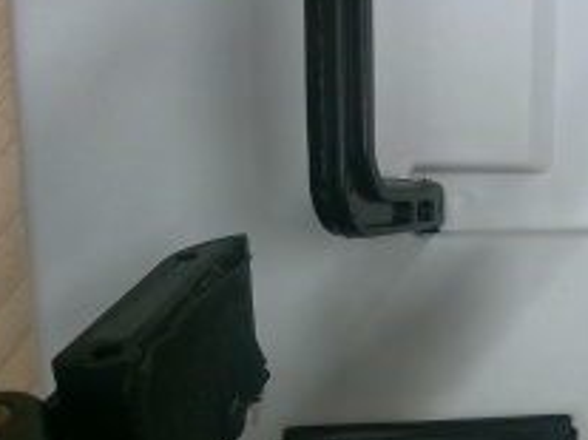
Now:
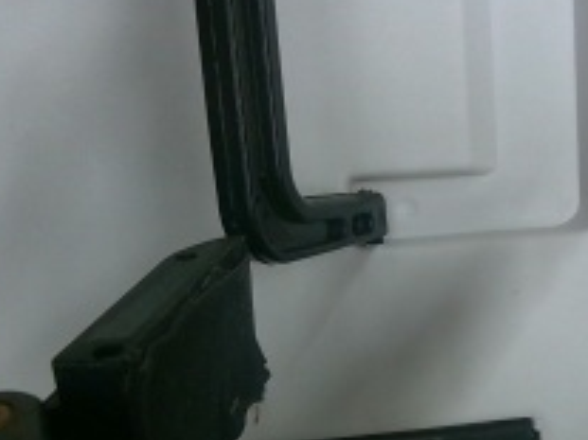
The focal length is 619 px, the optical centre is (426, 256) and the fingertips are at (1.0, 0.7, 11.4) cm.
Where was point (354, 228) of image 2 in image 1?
[419, 213]
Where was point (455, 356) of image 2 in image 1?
[501, 349]
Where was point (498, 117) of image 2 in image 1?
[557, 118]
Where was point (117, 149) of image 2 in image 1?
[192, 123]
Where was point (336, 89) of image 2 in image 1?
[406, 80]
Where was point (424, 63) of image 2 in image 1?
[491, 62]
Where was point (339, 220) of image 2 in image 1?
[407, 203]
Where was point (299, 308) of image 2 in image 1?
[357, 289]
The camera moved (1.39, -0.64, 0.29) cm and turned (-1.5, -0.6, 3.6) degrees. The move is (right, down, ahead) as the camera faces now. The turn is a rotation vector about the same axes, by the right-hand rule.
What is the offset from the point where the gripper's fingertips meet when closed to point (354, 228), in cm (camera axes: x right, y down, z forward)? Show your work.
Same point in image 1: (419, 213)
Lens distortion: small
Corrected for the turn = (419, 213) rotated by (1.5, 0.6, -3.6) degrees = (422, 197)
Shift in x = 422 - 354 = 68 px
Pixels from centre = 422 - 426 = -4 px
Depth = (focal length * move right - pixels from centre * move ahead) / shift = (619 * 1.39 - (-4) * 0.29) / 68 = (860.41 - (-1.16)) / 68 = 861.57 / 68 = 12.7 cm
Right of the camera = (x - centre x) * depth / focal length = (354 - 426) * 12.7 / 619 = -1.5 cm
Down from the camera = (y - centre y) * depth / focal length = (228 - 256) * 12.7 / 619 = -0.6 cm
Offset = (right, down, depth) - fingertips = (-1.5, -0.6, 12.7) - (1.0, 0.7, 11.4) = (-2.5, -1.3, 1.3) cm
If I closed now, would that point be between the fingertips? no
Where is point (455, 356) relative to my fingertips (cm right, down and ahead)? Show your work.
Same point in image 1: (501, 349)
Lens distortion: small
Corrected for the turn = (501, 349) rotated by (1.5, 0.6, -3.6) degrees = (512, 328)
Shift in x = 512 - 455 = 57 px
Pixels from centre = 512 - 426 = 86 px
Depth = (focal length * move right - pixels from centre * move ahead) / shift = (619 * 1.39 - 86 * 0.29) / 57 = (860.41 - 24.94) / 57 = 835.47 / 57 = 14.7 cm
Right of the camera = (x - centre x) * depth / focal length = (455 - 426) * 14.7 / 619 = 0.7 cm
Down from the camera = (y - centre y) * depth / focal length = (356 - 256) * 14.7 / 619 = 2.4 cm
Offset = (right, down, depth) - fingertips = (0.7, 2.4, 14.7) - (1.0, 0.7, 11.4) = (-0.3, 1.7, 3.3) cm
If I closed now, would that point be between the fingertips? no
